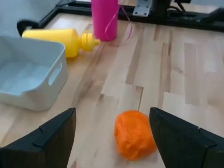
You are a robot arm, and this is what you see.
Q: how far forward along the tool axis is the grey bin at [13, 73] relative to the finger tips
A: 29.0 centimetres
Q: The grey bin at [13, 73] - right of the hand or not? (Y/N)
A: N
